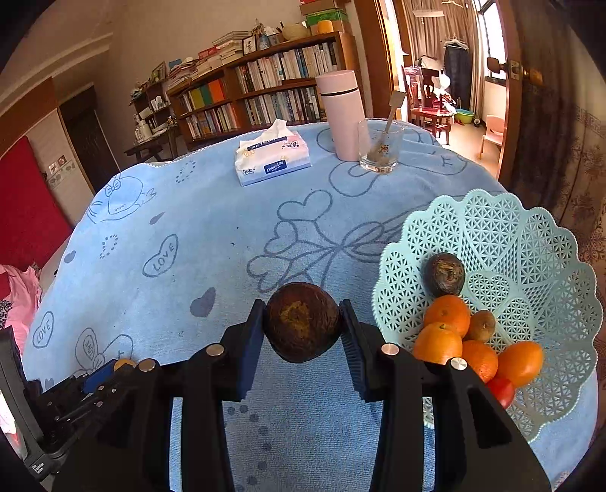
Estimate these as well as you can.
Give the depth of the spot at pixel (327, 176) relative to the camera. Give it in millimeters. A rough figure will do. Just the number.
=> 345
The spot at pixel (147, 253) is how far from the camera? Give it in millimeters. A rough figure will do. Just the number.
=> 308
depth from camera for the spot at pixel (139, 189)
Give it in millimeters. A rough figure will do. Just the number.
=> 460
Say the depth of the spot at pixel (431, 180). Give it in millimeters. A rough figure will do. Just the number.
=> 291
the depth at the spot at pixel (155, 355)? Give it in millimeters. A rough figure will do. Just the number.
=> 189
